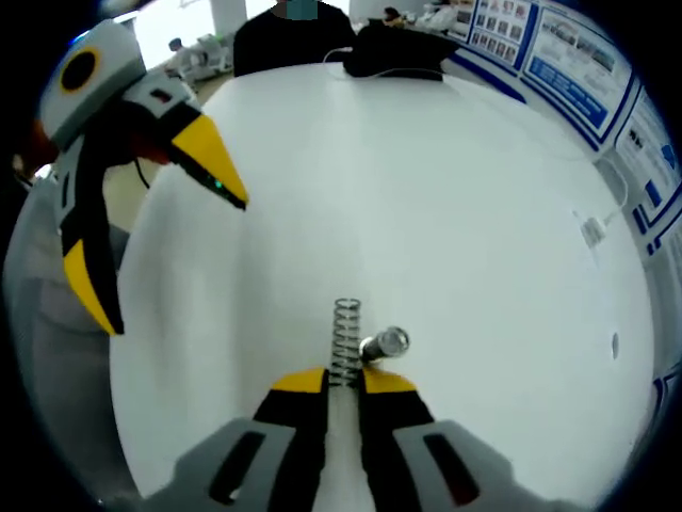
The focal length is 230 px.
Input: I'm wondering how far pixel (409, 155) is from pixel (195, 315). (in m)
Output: 0.240m
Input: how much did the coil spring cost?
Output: I can't tell its price from the photo.
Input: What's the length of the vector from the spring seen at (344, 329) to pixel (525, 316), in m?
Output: 0.148m
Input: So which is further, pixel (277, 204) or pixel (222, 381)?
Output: pixel (277, 204)
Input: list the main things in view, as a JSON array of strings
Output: ["coil spring", "short shiny metal cylinder", "gripper with yellow-tipped fingers in the foreground", "second gripper with yellow-tipped fingers on the left", "white table", "blue and white wall posters", "white cable"]
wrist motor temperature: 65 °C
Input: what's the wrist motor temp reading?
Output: The wrist motor temperature reads 65 °C.
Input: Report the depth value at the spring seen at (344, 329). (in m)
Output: 0.128m
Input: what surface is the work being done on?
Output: A white tabletop.
